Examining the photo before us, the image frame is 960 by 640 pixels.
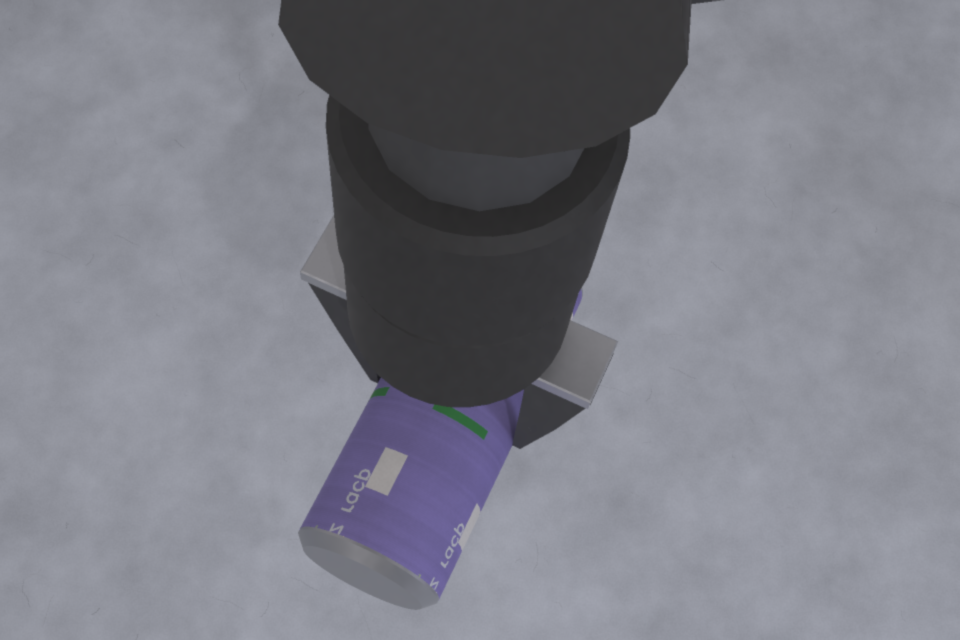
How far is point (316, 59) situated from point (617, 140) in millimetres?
89

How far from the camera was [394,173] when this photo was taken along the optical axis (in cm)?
26.3

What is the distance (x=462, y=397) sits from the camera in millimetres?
341

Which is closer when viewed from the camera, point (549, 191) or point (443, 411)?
point (549, 191)

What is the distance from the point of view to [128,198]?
84.2cm

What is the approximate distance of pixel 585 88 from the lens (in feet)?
0.653

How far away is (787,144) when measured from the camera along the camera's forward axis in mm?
855

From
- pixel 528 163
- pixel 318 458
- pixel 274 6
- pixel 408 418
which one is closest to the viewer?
pixel 528 163

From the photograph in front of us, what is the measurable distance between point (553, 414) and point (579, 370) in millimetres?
32

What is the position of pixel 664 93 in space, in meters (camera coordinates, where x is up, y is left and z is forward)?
(0.036, -0.029, 0.198)

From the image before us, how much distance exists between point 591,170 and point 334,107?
5.7 centimetres

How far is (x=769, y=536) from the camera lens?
0.738 m

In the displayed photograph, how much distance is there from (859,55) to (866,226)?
140mm

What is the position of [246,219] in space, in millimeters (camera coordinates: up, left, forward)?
(68, 157, 834)

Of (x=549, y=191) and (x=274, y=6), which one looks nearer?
(x=549, y=191)

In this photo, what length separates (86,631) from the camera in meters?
0.718

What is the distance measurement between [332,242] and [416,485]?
0.293 feet

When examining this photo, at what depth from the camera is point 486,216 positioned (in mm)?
260

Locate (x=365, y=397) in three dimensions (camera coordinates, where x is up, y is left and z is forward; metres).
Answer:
(-0.049, 0.072, 0.778)

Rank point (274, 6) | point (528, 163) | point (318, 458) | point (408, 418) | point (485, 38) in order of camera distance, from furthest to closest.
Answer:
point (274, 6), point (318, 458), point (408, 418), point (528, 163), point (485, 38)

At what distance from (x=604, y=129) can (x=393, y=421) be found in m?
0.225

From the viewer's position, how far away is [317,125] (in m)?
0.865

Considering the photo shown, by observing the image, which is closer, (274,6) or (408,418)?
(408,418)
